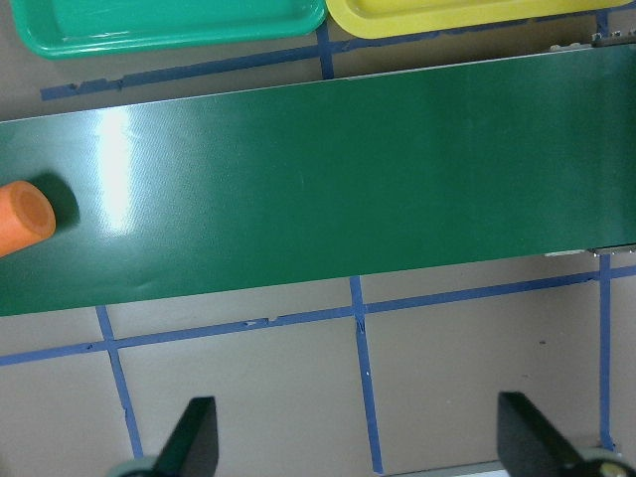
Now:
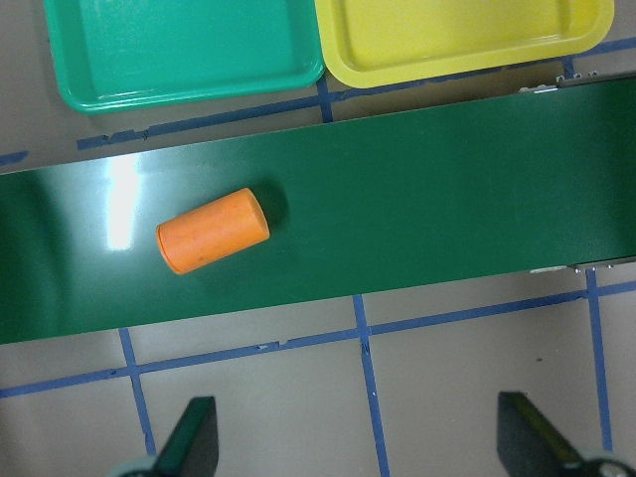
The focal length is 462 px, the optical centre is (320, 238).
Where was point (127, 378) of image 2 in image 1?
[104, 352]
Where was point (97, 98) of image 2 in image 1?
[62, 40]
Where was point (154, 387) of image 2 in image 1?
[134, 362]
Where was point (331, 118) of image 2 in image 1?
[332, 73]
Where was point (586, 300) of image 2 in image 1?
[598, 282]
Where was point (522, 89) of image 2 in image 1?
[552, 47]
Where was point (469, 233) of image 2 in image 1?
[483, 210]
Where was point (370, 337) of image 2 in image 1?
[366, 315]
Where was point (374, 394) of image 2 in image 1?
[367, 373]
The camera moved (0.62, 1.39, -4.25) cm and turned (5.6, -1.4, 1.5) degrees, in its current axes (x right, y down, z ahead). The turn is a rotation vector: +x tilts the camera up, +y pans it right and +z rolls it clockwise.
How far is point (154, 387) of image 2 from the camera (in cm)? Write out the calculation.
Match in image 1: (134, 362)
Lens distortion: small
Without the rotation = (134, 362) rotated by (-5.6, 1.4, -1.5) degrees = (145, 415)
Parallax in y = 415 - 387 = 28 px
Pixels from centre = 415 - 238 = 177 px
Depth = (focal length * move down - pixels from centre * move ahead) / parallax = (462 * 1.39 - 177 * (-4.25)) / 28 = (642.18 - (-752.25)) / 28 = 1394.43 / 28 = 49.8 cm
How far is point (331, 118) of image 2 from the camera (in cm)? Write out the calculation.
Match in image 1: (332, 73)
Lens distortion: small
Without the rotation = (332, 73) rotated by (-5.6, 1.4, -1.5) degrees = (339, 122)
Parallax in x = 339 - 331 = 8 px, too small to triangulate
Estimated depth ≈ 45.2 cm
